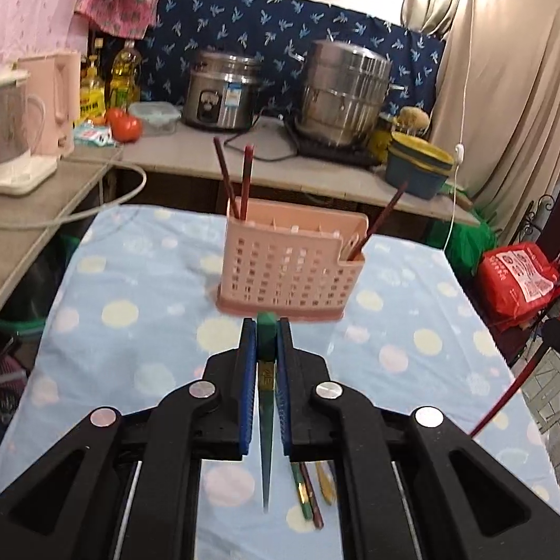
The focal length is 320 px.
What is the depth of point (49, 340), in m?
0.335
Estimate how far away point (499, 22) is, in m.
0.798
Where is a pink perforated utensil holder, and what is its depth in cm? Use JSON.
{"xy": [287, 265], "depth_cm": 39.5}
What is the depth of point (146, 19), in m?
0.914
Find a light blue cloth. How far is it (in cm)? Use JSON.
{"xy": [135, 324], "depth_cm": 38.8}
